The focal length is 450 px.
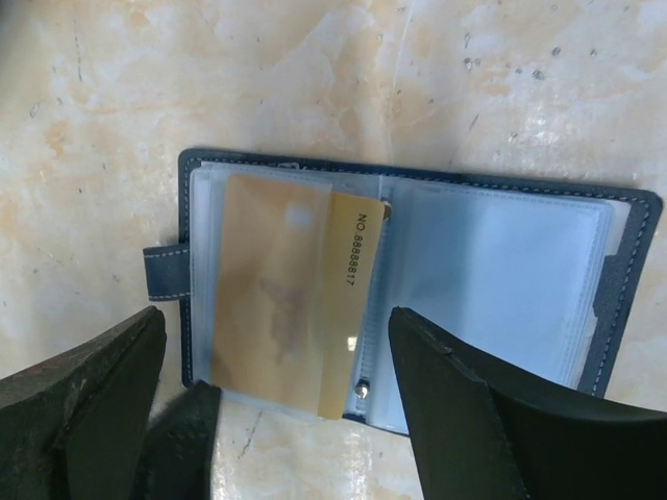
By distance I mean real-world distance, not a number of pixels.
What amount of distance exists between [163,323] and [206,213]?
0.151 ft

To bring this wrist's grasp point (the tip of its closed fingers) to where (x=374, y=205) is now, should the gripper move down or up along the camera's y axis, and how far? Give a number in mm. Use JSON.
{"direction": "up", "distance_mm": 36}

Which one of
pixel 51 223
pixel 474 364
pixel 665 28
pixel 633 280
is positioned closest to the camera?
pixel 474 364

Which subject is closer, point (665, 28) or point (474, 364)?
point (474, 364)

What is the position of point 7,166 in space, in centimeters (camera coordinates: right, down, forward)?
(-14.1, -3.7, 18.2)

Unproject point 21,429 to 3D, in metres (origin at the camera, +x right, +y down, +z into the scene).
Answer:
(-0.048, 0.028, 0.064)

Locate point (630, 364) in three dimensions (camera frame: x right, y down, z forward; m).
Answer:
(0.103, 0.040, 0.166)

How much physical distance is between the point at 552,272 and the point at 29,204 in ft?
0.691

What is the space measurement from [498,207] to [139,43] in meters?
0.141

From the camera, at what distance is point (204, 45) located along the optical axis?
0.512 ft

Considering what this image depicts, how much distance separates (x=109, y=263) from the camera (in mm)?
187

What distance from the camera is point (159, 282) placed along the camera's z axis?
17.3 cm

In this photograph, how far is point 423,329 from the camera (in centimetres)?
12.3

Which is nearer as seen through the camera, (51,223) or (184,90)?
(184,90)

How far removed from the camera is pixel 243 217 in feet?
0.519

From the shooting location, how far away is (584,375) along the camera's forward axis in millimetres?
167

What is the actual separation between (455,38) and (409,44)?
0.014 meters

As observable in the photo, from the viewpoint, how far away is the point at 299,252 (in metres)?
0.157

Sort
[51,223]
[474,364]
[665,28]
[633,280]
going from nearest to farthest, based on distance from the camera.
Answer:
[474,364], [665,28], [633,280], [51,223]

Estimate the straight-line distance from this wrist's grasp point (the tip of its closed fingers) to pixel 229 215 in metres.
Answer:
0.041

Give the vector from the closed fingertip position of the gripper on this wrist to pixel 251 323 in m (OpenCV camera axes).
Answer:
(-0.013, 0.006, 0.020)

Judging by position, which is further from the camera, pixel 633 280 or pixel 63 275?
pixel 63 275

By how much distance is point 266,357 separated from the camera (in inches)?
6.69

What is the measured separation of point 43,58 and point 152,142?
5.5cm

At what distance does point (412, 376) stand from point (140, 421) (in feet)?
0.250

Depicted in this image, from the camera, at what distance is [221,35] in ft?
0.506

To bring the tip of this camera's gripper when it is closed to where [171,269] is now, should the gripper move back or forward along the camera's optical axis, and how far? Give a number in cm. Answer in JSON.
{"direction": "forward", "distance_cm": 2.5}
